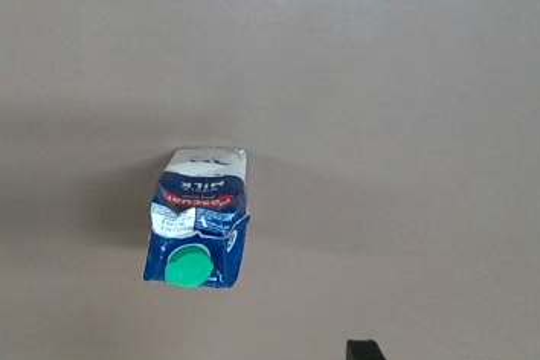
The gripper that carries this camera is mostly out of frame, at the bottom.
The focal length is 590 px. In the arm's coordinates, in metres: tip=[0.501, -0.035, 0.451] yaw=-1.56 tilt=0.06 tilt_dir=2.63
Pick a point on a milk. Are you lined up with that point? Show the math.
Milk: at (203, 225)
Going straight down, the gripper lands at: (208, 121)
Offset right in the image ~ 0.000 m
Offset up in the image ~ -0.047 m
Image right, in the arm's axes = (cos(yaw), sin(yaw)) = (cos(-1.56), sin(-1.56)) = (0.011, -1.000)
Image up, in the arm's axes = (-sin(yaw), cos(yaw)) = (1.000, 0.011)
Move = offset right * image right + offset up * image up = 0.000 * (0.011, -1.000) + (-0.047) * (1.000, 0.011) = (-0.047, -0.001) m
Goal = tip + move = (0.501, -0.035) + (-0.047, -0.001) = (0.454, -0.036) m
Length of the move = sqrt((-0.047)**2 + (-0.001)**2) = 0.047 m
Lined up (within 0.02 m)? 0.047 >= 0.02, so no
